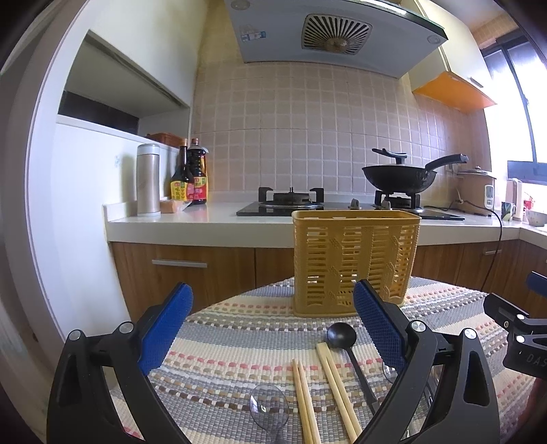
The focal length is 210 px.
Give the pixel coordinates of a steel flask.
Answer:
[148,179]

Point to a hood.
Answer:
[335,30]

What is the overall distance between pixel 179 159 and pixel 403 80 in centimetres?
127.1

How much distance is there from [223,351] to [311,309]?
5.30 inches

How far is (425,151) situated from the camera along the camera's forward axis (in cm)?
90.8

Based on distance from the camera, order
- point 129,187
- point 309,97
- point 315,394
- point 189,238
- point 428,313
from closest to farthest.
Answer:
point 315,394, point 428,313, point 189,238, point 129,187, point 309,97

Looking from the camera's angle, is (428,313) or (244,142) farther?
(244,142)

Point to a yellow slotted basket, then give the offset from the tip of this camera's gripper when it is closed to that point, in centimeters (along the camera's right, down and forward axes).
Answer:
[355,263], offset (10.8, 1.3, 12.6)

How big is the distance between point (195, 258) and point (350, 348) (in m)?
0.353

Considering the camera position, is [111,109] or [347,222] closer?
[347,222]

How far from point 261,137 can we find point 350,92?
1.746 ft

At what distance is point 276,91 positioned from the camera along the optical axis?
2.903ft

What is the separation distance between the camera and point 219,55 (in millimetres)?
839

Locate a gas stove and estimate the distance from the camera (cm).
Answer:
[291,200], 67.1 cm

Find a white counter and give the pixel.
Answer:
(191, 218)

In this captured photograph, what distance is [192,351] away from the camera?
0.686ft

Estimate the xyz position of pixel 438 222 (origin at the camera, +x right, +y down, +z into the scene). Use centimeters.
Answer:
(43.5, -1.0, 42.9)

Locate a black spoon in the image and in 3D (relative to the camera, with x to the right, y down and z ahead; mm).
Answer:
(342, 336), at (83, 132, 219)

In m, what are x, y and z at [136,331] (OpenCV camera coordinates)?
(-0.054, 0.041, 0.062)

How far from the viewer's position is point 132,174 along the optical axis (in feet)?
1.723

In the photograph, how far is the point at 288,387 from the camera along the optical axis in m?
0.163

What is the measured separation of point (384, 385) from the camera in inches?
5.68

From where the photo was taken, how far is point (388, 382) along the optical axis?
14.7cm
